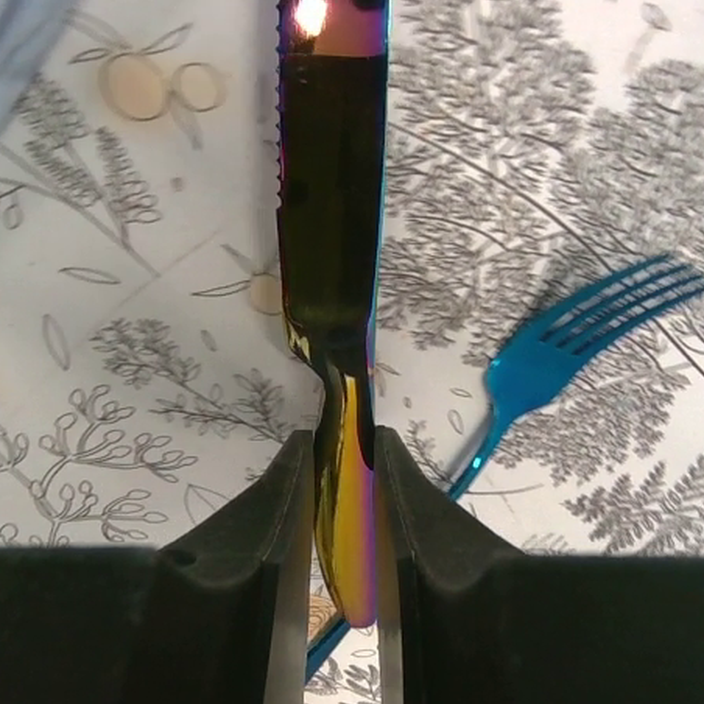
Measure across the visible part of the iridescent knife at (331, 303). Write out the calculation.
Real size: about 1.8 cm
Endpoints: (285, 303), (373, 304)
Size in the image = sqrt((373 - 285)^2 + (304 - 303)^2) = 88 px
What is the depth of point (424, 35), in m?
0.110
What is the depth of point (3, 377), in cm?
13.5
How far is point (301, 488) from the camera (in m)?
0.104
